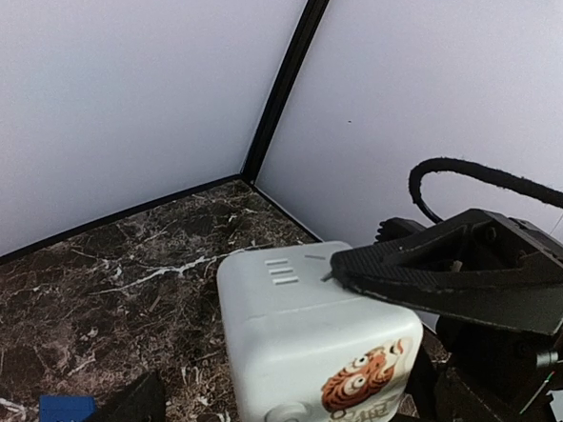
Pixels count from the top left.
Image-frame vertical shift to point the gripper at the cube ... Up.
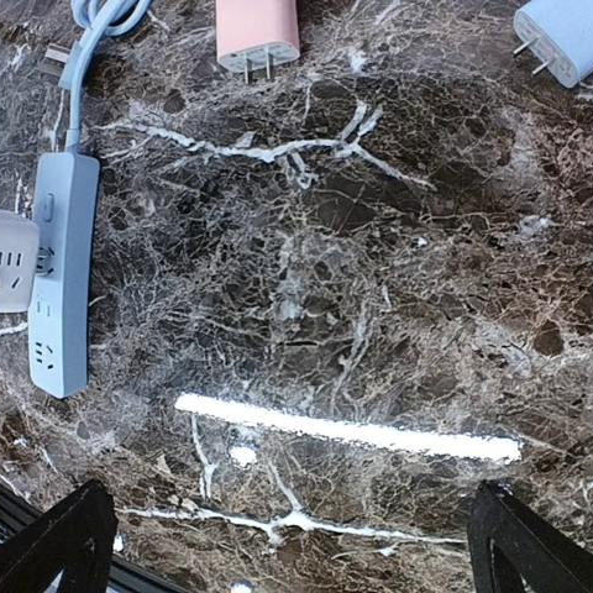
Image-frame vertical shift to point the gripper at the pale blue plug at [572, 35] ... Up.
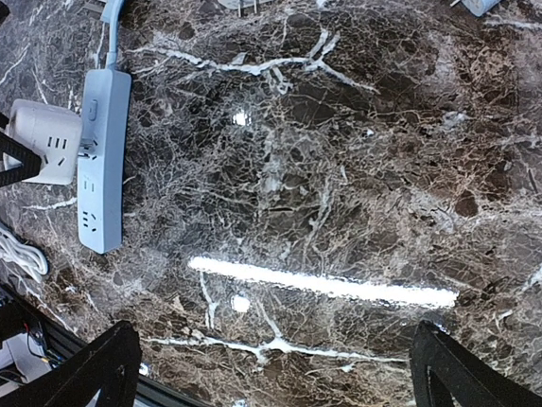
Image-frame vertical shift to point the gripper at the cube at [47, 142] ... Up.
